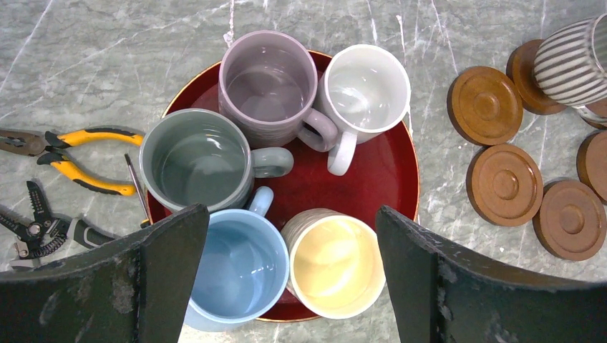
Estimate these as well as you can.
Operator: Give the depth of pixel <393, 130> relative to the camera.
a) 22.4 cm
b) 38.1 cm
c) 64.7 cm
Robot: b
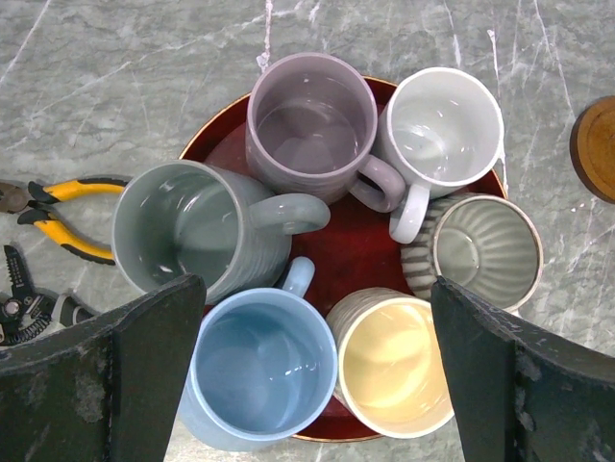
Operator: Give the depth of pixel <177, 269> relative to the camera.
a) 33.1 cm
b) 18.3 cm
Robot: a
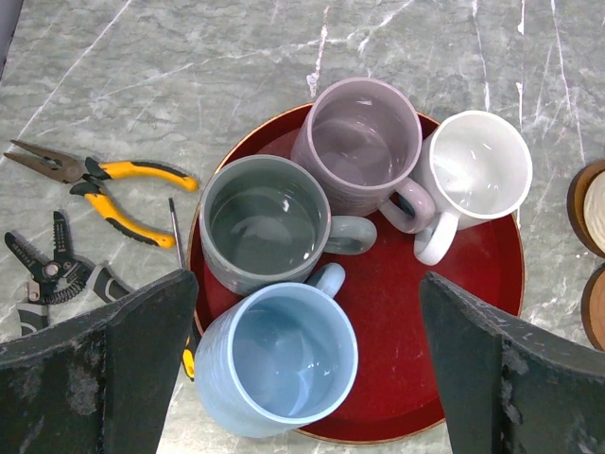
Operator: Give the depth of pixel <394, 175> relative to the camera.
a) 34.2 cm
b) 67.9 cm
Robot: a
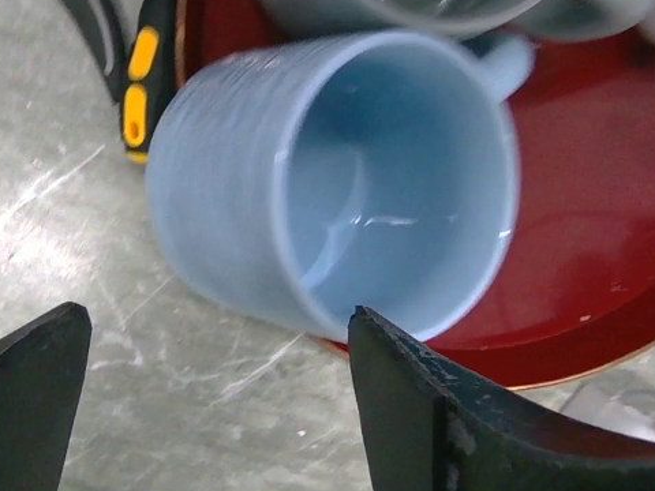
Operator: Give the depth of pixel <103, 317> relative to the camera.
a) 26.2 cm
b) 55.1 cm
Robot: a
